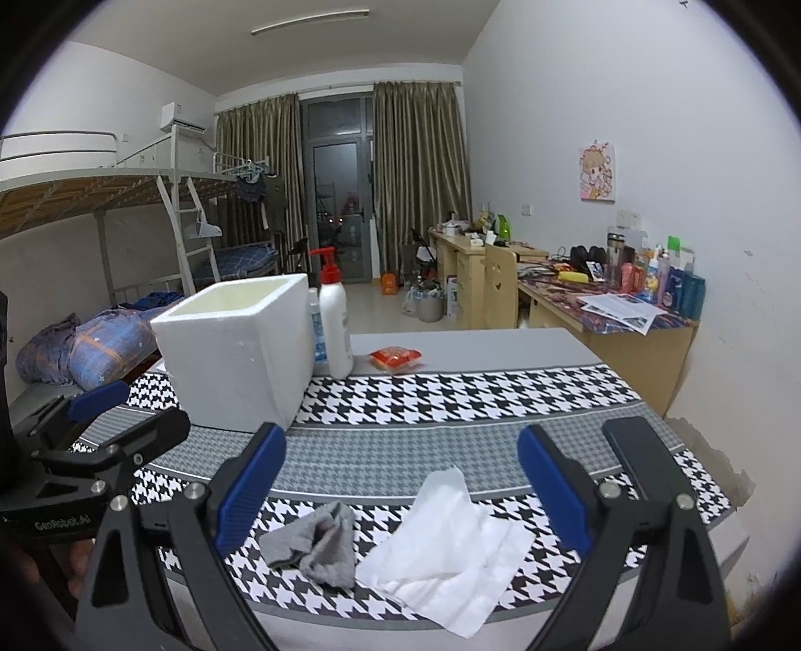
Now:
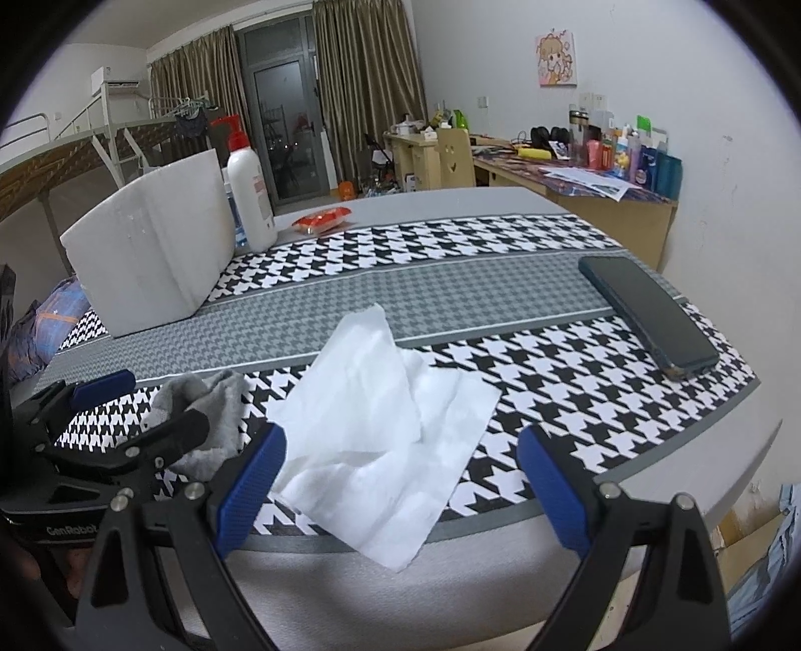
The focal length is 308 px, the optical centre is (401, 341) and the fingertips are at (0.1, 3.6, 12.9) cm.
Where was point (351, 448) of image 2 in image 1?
[442, 570]
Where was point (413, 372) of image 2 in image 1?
[481, 521]
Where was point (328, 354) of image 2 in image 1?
[423, 505]
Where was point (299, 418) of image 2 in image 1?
[408, 550]
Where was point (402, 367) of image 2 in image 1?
[475, 518]
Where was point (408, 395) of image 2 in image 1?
[478, 537]
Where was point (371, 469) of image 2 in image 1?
[453, 582]
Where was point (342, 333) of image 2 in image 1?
[433, 489]
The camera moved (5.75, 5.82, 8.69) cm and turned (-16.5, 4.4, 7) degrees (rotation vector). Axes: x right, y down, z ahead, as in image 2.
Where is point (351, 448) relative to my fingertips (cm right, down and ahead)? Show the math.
Match in image 1: (442, 570)
Lens distortion: too large to triangulate
Estimated depth ≈ 13.8 cm
Right of the camera ≈ -2.3 cm
Down from the camera ≈ 5.1 cm
From the fingertips = (right, down, depth) - fingertips = (-2.3, 5.1, 13.8) - (0.1, 3.6, 12.9) = (-2.4, 1.5, 0.9) cm
Between the fingers? maybe
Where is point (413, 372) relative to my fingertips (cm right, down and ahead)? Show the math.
Match in image 1: (481, 521)
Lens distortion: too large to triangulate
Estimated depth ≈ 18.0 cm
Right of the camera = (x - centre x) · depth / focal length = (413 - 401) · 18.0 / 308 = 0.7 cm
Down from the camera = (y - centre y) · depth / focal length = (372 - 341) · 18.0 / 308 = 1.8 cm
From the fingertips = (right, down, depth) - fingertips = (0.7, 1.8, 18.0) - (0.1, 3.6, 12.9) = (0.6, -1.8, 5.1) cm
Between the fingers? no
